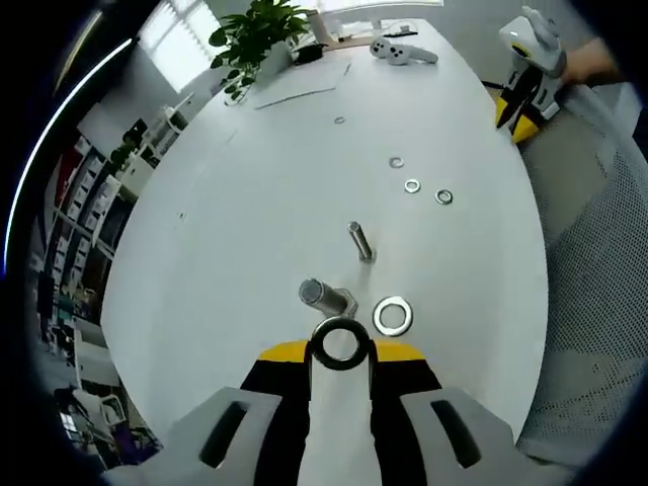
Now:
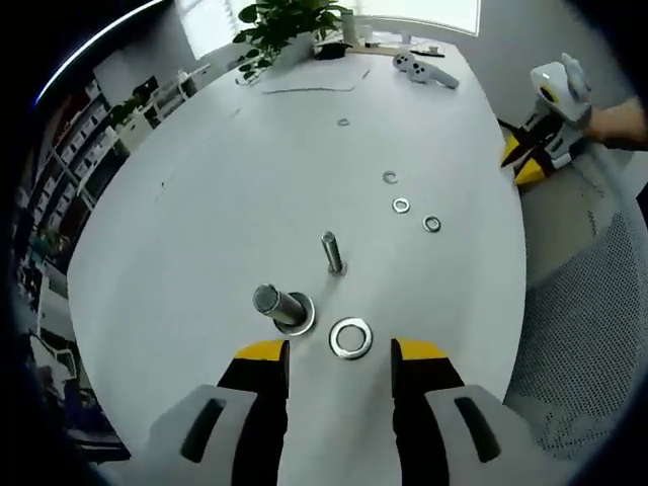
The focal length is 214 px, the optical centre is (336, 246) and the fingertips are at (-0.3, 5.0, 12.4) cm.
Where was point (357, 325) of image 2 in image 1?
[396, 303]
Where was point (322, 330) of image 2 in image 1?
[365, 313]
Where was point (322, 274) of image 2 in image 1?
[354, 263]
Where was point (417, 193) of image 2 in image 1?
[424, 172]
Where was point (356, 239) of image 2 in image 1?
[379, 224]
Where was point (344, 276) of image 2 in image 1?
[375, 261]
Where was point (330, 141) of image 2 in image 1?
[330, 140]
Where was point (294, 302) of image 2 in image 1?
[335, 291]
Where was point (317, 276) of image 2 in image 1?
[350, 266]
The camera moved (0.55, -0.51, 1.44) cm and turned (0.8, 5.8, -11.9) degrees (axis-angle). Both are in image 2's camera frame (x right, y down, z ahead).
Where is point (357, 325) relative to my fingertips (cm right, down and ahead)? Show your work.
Same point in image 1: (396, 303)
Lens distortion: too large to triangulate
Estimated depth ≈ 17.2 cm
Right of the camera ≈ 1.8 cm
Down from the camera ≈ 6.7 cm
From the fingertips = (right, down, depth) - fingertips = (1.8, 6.7, 17.2) - (-0.3, 5.0, 12.4) = (2.1, 1.7, 4.8) cm
Between the fingers? no
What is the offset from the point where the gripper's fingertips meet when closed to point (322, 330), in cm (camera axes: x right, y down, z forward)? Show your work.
Same point in image 1: (365, 313)
Lens distortion: too large to triangulate
Estimated depth ≈ 17.3 cm
Right of the camera ≈ -1.2 cm
Down from the camera ≈ 7.2 cm
From the fingertips = (right, down, depth) - fingertips = (-1.2, 7.2, 17.3) - (-0.3, 5.0, 12.4) = (-0.9, 2.2, 4.9) cm
Between the fingers? no
